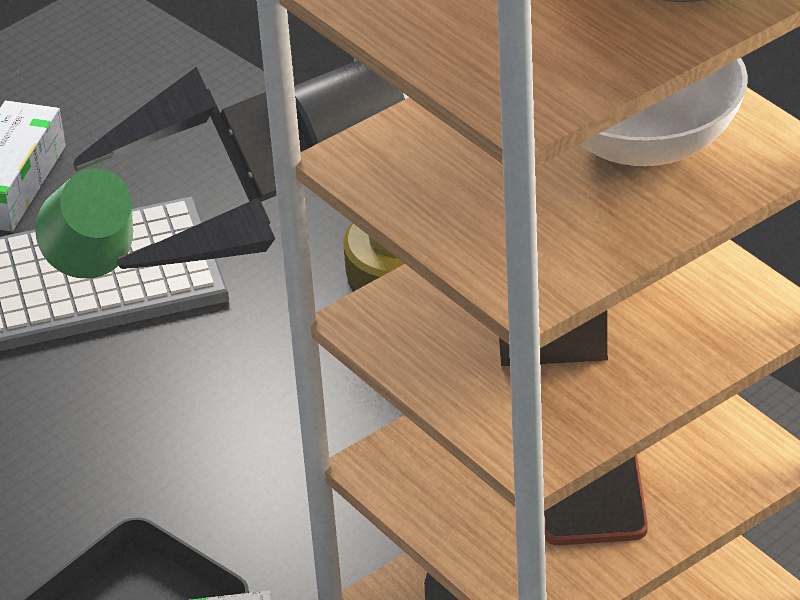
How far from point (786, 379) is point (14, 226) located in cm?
127.5

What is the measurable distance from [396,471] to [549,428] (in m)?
0.20

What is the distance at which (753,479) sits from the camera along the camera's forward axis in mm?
1872

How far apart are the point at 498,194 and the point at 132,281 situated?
2.056 feet

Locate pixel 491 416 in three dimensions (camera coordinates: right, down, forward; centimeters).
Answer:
(5.7, 7.2, 174.0)

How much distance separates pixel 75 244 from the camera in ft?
6.38

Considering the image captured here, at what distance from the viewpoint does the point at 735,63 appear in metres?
1.72

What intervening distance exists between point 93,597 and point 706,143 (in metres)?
0.61

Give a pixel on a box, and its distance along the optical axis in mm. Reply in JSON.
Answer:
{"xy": [26, 155], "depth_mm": 2352}

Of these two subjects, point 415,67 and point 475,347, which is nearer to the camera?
point 415,67

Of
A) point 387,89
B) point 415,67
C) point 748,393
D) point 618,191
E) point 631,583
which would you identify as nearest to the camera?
point 415,67

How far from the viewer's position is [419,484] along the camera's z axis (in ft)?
6.18

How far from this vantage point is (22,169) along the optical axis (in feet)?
7.68

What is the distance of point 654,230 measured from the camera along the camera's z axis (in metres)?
1.66

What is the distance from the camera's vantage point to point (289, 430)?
2.14 m

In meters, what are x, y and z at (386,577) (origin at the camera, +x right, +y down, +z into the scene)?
(-0.010, 0.198, 2.002)

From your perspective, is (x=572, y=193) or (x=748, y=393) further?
(x=748, y=393)

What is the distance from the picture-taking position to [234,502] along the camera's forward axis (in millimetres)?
2084
